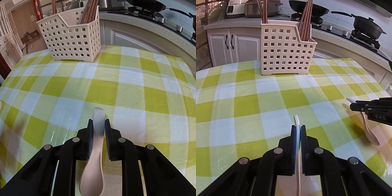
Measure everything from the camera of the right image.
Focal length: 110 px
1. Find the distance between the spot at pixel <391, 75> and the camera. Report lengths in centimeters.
48.2 centimeters
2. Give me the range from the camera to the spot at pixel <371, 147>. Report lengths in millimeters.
193 millimeters
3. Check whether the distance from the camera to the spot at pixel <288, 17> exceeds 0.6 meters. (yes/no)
yes
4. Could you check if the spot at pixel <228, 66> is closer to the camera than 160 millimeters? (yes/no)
no
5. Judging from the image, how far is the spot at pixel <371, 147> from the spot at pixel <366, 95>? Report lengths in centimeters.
19.4 centimeters
